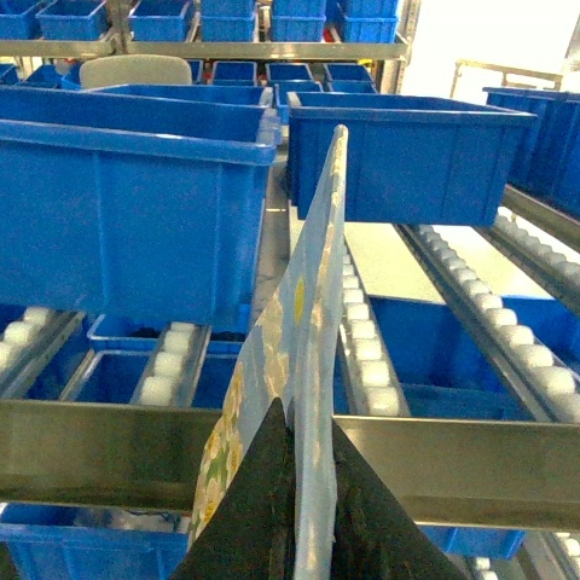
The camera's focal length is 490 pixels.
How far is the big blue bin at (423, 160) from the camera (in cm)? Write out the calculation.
Actual span ≈ 33.3 cm
Endpoints: (289, 154), (510, 164)
Span in pixels = √((510 - 289)² + (164 - 154)²) = 221 px
Distance from the camera = focal length · actual span / span in pixels = 490 · 33.3 / 221 = 73.8 cm
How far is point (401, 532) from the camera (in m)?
0.07
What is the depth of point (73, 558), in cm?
68.4
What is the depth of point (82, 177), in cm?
39.5
